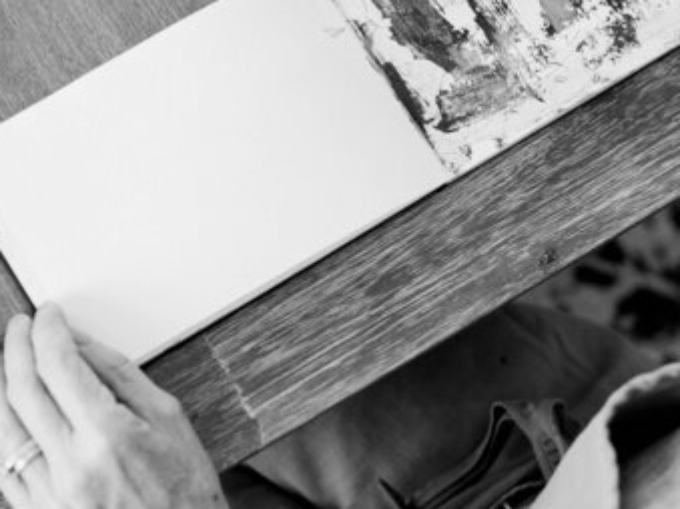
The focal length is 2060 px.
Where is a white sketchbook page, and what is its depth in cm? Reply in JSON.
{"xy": [199, 169], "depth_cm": 99.4}
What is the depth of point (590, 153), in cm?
105.1
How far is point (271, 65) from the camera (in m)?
1.01
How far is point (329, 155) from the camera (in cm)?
100.8
